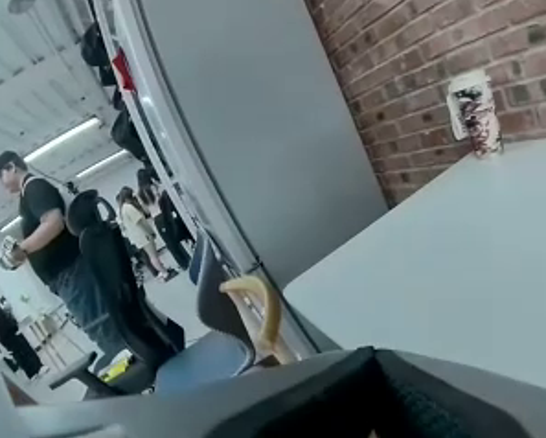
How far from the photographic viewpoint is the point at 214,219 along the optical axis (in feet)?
2.409

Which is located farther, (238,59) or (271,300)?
(238,59)

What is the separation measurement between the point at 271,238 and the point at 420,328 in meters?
0.586

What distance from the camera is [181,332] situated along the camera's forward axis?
1367mm

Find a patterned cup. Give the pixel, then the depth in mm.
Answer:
(469, 115), 441 mm

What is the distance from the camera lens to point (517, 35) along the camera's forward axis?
345 millimetres

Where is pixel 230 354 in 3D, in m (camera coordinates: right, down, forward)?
(-0.160, 0.449, 0.930)

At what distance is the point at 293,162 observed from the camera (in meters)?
0.798

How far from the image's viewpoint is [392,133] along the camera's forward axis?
0.812 m

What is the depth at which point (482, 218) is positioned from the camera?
0.974 feet

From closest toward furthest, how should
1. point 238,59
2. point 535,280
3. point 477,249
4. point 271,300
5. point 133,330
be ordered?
point 535,280
point 477,249
point 271,300
point 238,59
point 133,330

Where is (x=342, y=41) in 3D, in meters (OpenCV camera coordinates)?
(0.192, -0.580, 0.801)

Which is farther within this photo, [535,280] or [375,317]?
[375,317]

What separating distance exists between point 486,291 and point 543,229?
0.114 meters

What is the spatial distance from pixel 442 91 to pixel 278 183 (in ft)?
1.656

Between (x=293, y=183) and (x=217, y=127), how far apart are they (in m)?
0.249

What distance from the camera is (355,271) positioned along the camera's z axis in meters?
0.369

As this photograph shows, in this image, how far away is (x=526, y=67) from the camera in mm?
359
